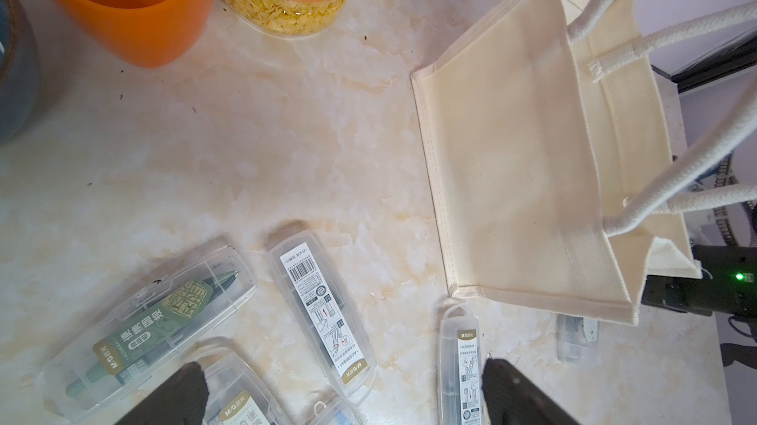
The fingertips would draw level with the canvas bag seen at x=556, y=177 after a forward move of 132 mm.
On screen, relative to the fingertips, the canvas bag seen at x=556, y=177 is higher.
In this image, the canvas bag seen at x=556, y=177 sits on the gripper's right.
